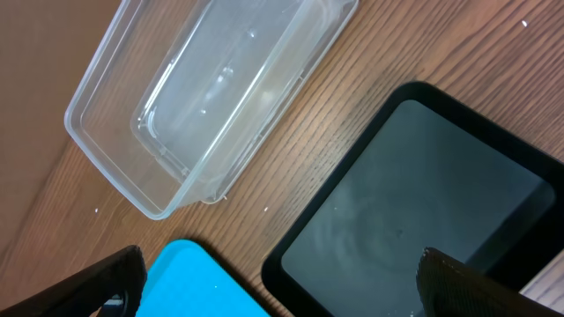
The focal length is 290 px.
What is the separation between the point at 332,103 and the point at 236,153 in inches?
5.05

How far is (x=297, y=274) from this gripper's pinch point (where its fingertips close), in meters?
0.266

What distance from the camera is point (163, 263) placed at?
1.327 ft

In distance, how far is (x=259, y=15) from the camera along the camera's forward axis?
35.8 cm

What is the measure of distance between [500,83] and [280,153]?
236 millimetres

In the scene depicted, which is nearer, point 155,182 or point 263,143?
point 263,143

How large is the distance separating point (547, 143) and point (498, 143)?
39 millimetres

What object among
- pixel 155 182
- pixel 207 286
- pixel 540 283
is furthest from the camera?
pixel 155 182

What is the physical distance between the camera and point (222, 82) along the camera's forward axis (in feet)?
1.234

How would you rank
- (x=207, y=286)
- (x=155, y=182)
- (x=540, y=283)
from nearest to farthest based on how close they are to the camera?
(x=540, y=283) < (x=207, y=286) < (x=155, y=182)

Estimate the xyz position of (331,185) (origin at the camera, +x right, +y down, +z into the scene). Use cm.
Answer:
(5.9, 3.2, 32.5)

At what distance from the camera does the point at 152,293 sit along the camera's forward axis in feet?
1.361

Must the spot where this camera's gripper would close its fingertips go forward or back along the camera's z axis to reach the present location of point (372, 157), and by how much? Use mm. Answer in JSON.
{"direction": "forward", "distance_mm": 217}

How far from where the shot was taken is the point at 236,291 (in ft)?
1.202

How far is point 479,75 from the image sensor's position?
0.922ft

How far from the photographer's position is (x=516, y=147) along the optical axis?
26.7cm

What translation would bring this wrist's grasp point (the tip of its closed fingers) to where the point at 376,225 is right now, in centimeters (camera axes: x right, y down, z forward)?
(10.6, 4.0, 21.5)

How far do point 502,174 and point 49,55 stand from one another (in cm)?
55.2

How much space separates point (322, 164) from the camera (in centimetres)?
33.4

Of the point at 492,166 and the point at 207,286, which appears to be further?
the point at 207,286

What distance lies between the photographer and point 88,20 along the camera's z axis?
38.6cm

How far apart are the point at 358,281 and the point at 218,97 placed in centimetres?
28.1

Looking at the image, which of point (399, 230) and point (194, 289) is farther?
point (194, 289)

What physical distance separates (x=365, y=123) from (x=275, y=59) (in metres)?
0.124

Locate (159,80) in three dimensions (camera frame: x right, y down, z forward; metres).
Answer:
(-0.174, -0.111, 0.412)

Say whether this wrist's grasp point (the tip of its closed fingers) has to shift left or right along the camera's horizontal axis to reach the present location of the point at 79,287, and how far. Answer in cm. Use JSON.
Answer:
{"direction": "left", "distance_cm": 4.7}

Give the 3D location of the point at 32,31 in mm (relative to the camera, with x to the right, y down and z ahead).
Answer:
(-301, -154, 345)
